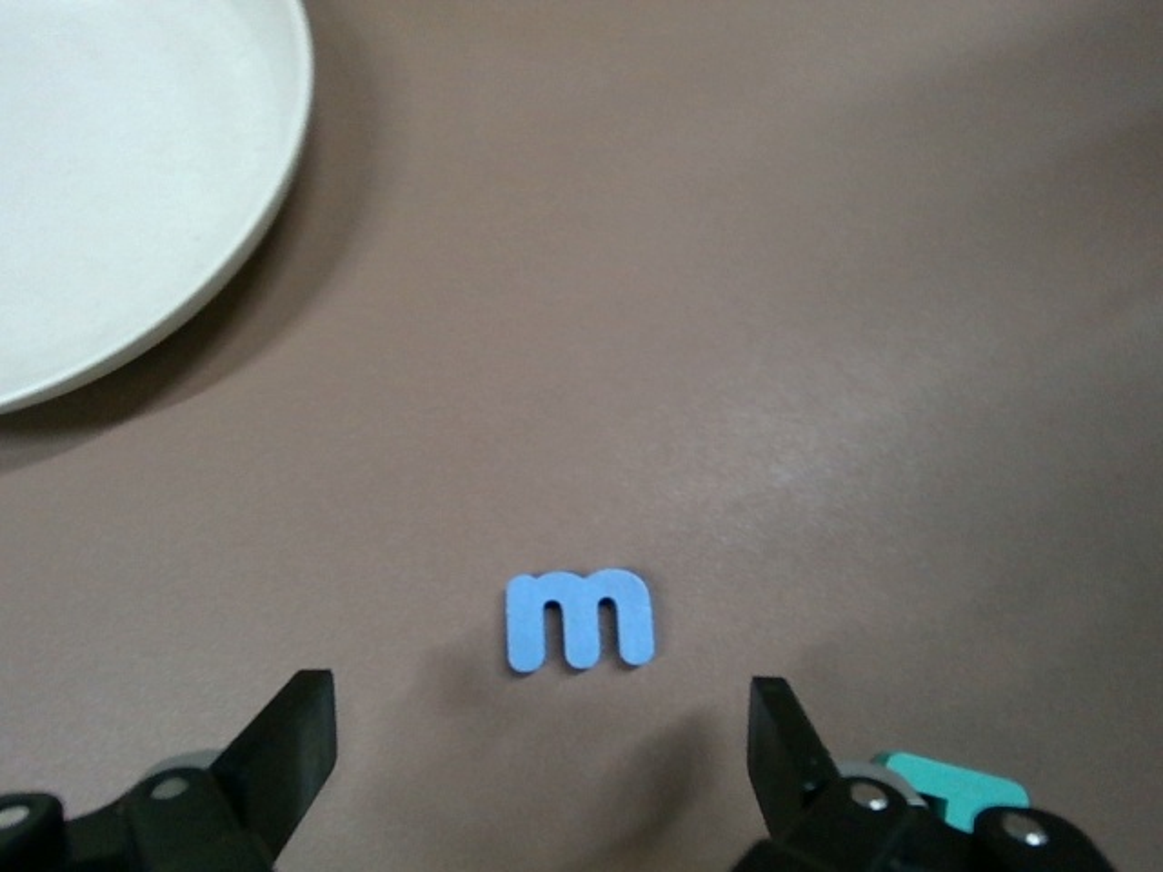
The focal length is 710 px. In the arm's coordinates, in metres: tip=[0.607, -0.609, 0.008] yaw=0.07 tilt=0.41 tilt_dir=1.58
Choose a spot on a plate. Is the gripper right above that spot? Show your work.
Plate: pixel (155, 117)
Going straight down, the gripper lands at: (545, 707)
Error right in the image ≈ -0.126 m
Error up in the image ≈ 0.179 m
Image right, in the arm's axes = (cos(yaw), sin(yaw)) = (cos(0.07), sin(0.07)) = (0.998, 0.070)
Image up, in the arm's axes = (-sin(yaw), cos(yaw)) = (-0.070, 0.998)
Move = error right · image right + error up · image up = -0.126 · (0.998, 0.070) + 0.179 · (-0.070, 0.998) = (-0.138, 0.170) m
New position = tip + move = (0.607, -0.609) + (-0.138, 0.170) = (0.469, -0.439) m
Distance to move = √((-0.138)² + 0.170²) = 0.219 m
Lined up (within 0.02 m)? 0.219 ≥ 0.02, so no
